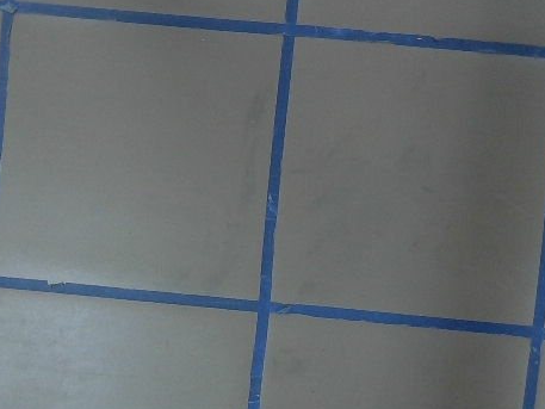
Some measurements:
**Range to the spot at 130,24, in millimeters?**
About 480 mm

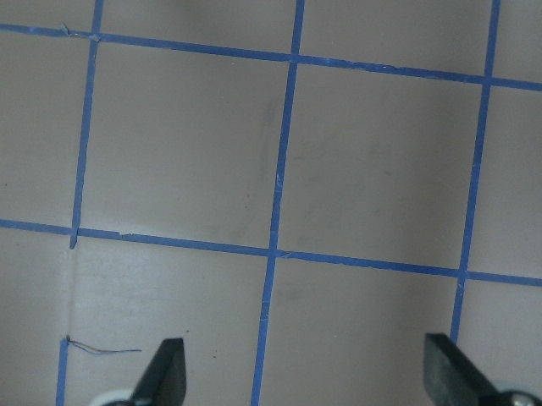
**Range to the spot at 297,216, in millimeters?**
About 487 mm

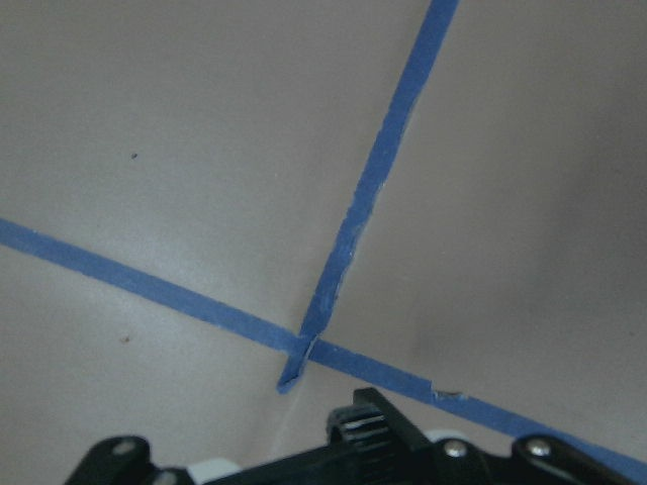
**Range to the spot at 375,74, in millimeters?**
About 186 mm

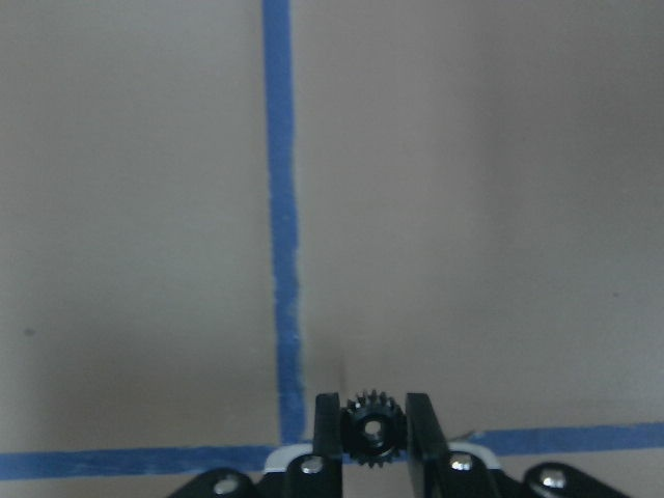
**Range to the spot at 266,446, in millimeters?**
About 178 mm

